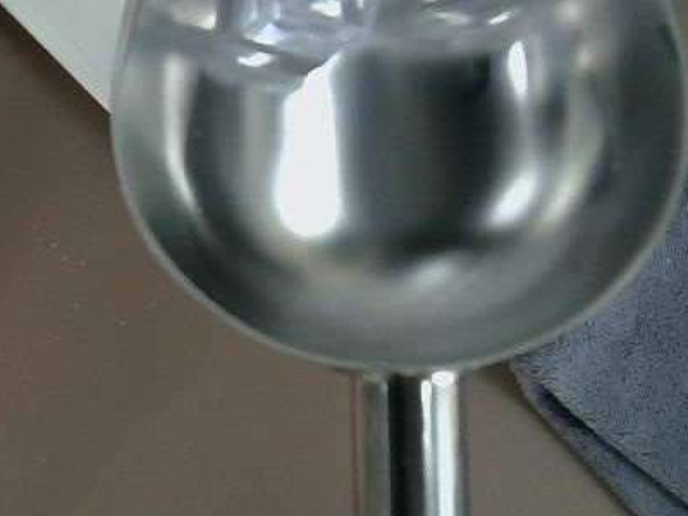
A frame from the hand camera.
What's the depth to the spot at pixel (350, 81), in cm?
15.9 cm
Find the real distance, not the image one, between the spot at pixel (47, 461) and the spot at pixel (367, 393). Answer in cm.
23.5 cm
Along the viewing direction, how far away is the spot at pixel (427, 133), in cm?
15.7 cm
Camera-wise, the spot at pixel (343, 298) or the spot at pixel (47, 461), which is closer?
the spot at pixel (343, 298)
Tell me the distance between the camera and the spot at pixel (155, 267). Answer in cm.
32.0 cm
